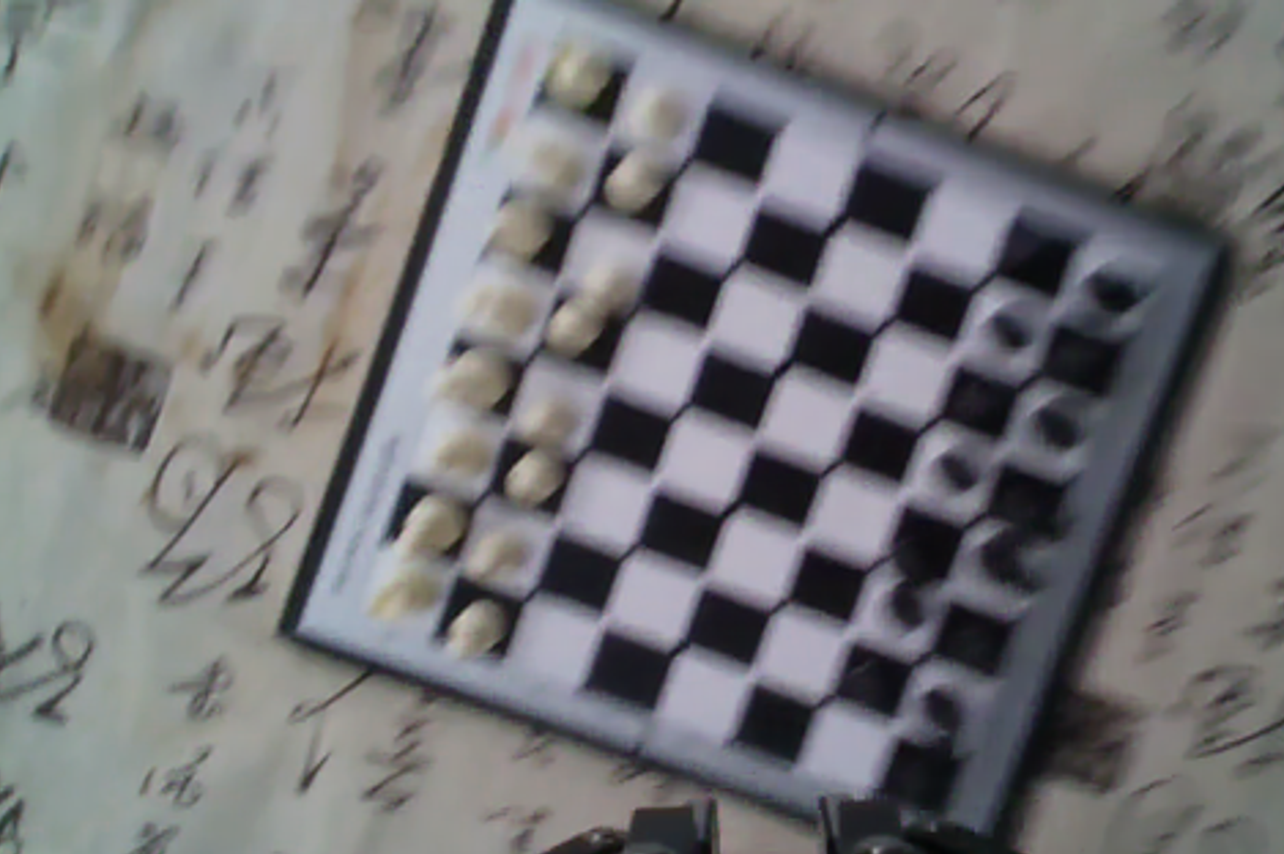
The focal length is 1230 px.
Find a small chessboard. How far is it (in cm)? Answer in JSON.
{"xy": [787, 343], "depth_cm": 35.5}
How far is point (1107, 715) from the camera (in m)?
0.38
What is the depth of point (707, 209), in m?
0.35
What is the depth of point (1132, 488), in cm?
36.0
